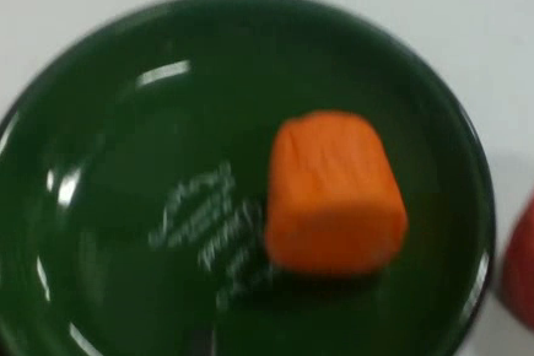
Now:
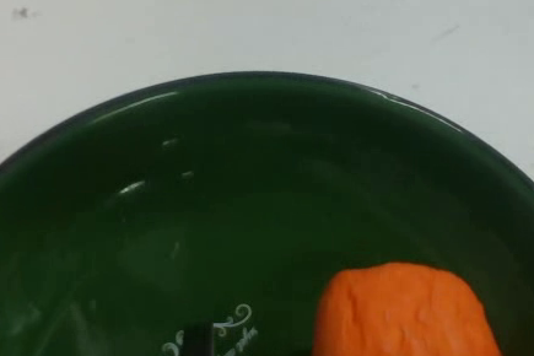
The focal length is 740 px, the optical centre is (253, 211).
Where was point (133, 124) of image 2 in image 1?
[136, 34]
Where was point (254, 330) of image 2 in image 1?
[233, 181]
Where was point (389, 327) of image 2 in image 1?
[315, 153]
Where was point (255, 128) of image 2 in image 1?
[227, 33]
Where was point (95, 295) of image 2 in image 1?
[116, 160]
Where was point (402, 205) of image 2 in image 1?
[337, 84]
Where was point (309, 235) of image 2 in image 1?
[271, 110]
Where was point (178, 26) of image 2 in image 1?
out of view
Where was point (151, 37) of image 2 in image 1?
out of view
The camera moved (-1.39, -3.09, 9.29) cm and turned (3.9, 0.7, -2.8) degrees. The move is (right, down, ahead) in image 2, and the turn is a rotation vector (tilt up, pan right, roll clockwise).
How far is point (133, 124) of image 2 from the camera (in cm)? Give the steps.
In image 1: (136, 34)
Lens distortion: small
With the camera's turn undone = (136, 34) rotated by (-3.9, -0.7, 2.8) degrees = (136, 81)
Parallax in y = 81 − 124 = -43 px
Pixels from centre = 81 − 211 = -130 px
Depth = (focal length × move down − pixels from centre × move ahead) / parallax = (740 × (-3.09) − (-130) × 9.29) / (-43) = (-2286.6 − (-1207.7)) / (-43) = -1078.9 / (-43) = 25.1 cm
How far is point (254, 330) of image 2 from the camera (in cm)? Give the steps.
In image 1: (233, 181)
Lens distortion: small
With the camera's turn undone = (233, 181) rotated by (-3.9, -0.7, 2.8) degrees = (224, 230)
Parallax in y = 230 − 330 = -100 px
Pixels from centre = 230 − 211 = 19 px
Depth = (focal length × move down − pixels from centre × move ahead) / parallax = (740 × (-3.09) − 19 × 9.29) / (-100) = (-2286.6 − 176.51) / (-100) = -2463.11 / (-100) = 24.6 cm
